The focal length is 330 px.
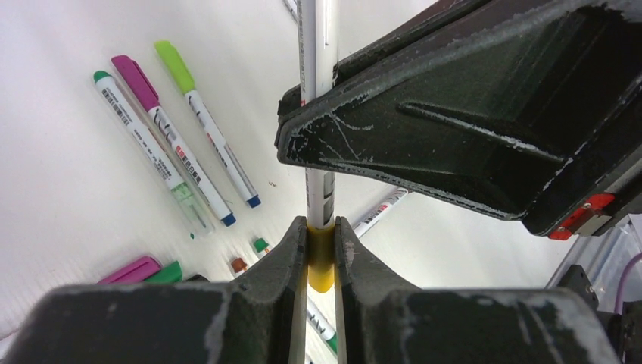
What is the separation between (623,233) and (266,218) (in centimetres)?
62.7

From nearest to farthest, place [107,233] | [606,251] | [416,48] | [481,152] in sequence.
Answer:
1. [416,48]
2. [481,152]
3. [107,233]
4. [606,251]

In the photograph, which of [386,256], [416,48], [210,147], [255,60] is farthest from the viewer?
[386,256]

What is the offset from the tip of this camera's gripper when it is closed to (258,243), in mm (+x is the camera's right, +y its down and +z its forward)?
(-50, 28, 103)

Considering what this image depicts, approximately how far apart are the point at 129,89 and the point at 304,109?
0.648 ft

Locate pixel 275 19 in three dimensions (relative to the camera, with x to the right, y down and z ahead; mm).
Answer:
(-46, -150, 299)

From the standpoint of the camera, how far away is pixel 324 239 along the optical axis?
0.410 ft

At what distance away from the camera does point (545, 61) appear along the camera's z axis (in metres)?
0.088

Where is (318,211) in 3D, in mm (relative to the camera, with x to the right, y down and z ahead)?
(-3, 10, 117)

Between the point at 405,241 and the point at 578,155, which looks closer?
the point at 578,155

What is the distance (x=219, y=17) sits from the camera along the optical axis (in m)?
0.273

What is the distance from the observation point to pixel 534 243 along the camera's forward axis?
0.431 metres

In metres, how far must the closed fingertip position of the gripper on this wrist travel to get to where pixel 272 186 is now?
0.130

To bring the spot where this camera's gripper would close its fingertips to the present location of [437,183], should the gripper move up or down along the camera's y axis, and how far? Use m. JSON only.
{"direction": "up", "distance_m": 0.018}

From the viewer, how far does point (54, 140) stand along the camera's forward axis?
0.675 feet

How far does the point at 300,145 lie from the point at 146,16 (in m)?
0.228

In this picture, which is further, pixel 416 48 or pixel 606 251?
pixel 606 251

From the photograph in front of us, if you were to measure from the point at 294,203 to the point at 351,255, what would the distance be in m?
0.185

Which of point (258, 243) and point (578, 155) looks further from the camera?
point (258, 243)

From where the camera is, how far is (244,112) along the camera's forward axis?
269 mm

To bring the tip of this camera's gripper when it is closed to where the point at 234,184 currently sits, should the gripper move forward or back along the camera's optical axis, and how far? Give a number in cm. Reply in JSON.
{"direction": "forward", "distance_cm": 10.6}

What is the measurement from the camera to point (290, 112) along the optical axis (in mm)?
95

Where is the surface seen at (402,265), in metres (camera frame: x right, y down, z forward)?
(0.075, 0.081, 0.320)

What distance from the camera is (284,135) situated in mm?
94

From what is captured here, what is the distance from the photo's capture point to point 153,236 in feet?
0.732

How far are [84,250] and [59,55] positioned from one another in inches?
5.10

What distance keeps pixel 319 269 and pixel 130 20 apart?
236mm
